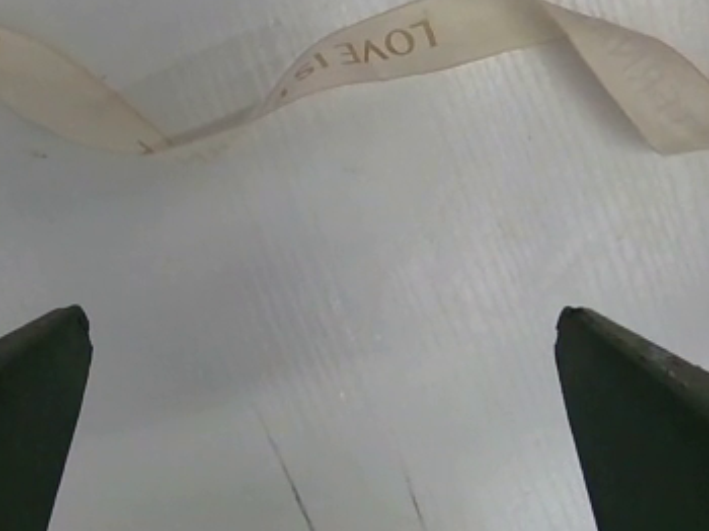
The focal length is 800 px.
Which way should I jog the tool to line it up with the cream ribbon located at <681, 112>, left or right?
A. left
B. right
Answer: B.
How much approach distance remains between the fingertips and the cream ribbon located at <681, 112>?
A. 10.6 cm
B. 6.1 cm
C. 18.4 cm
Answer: A.
